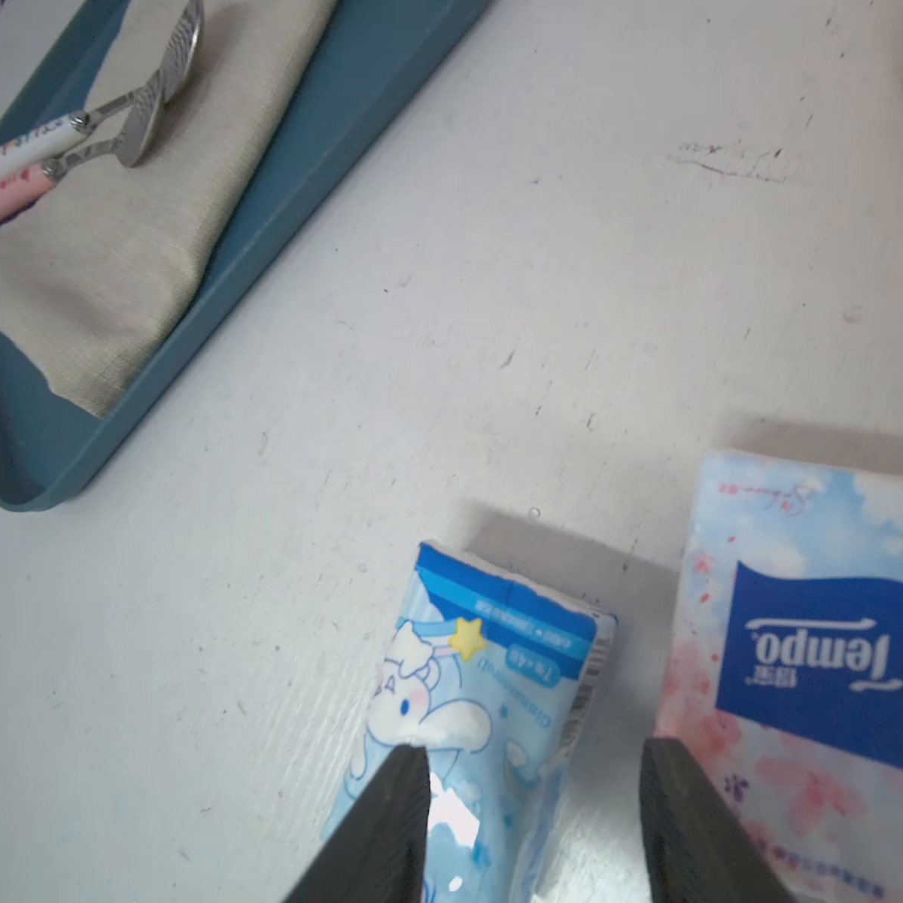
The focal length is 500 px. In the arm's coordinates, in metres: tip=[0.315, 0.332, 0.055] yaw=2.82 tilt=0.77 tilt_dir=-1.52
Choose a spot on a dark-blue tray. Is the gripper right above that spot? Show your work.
Dark-blue tray: at (290, 157)
Where the gripper would land: (533, 739)
Offset right in the image ≈ -0.110 m
Offset up in the image ≈ 0.196 m
Image right, in the arm's axes = (cos(yaw), sin(yaw)) = (cos(2.82), sin(2.82)) = (-0.949, 0.316)
Image up, in the arm's axes = (-sin(yaw), cos(yaw)) = (-0.316, -0.949)
Move = offset right × image right + offset up × image up = -0.110 × (-0.949, 0.316) + 0.196 × (-0.316, -0.949) = (0.042, -0.221) m
Goal = tip + move = (0.315, 0.332) + (0.042, -0.221) = (0.357, 0.111) m
Distance to move = √(0.042² + (-0.221)²) = 0.225 m
Lined up (within 0.02 m)? 0.225 ≥ 0.02, so no
